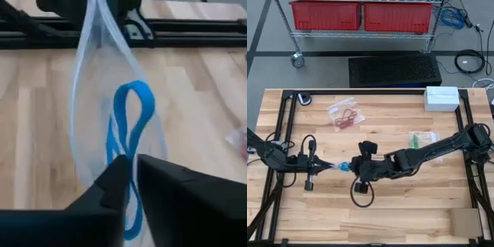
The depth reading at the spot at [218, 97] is 16.6 inches.
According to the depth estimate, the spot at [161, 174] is 3.1 inches from the camera.
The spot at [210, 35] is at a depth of 20.2 inches.
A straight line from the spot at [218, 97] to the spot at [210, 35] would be 7.0 inches long.
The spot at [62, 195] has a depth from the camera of 10.7 inches.
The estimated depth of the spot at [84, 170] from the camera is 11.6 inches.
